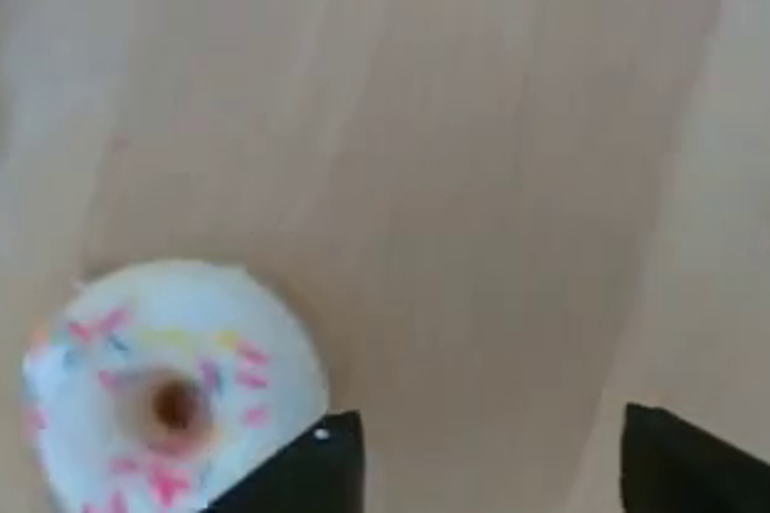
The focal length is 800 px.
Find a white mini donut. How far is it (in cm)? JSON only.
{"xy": [171, 368], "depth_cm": 14.6}
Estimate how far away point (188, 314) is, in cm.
14.6
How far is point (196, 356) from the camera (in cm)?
14.6
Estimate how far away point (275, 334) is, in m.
0.149
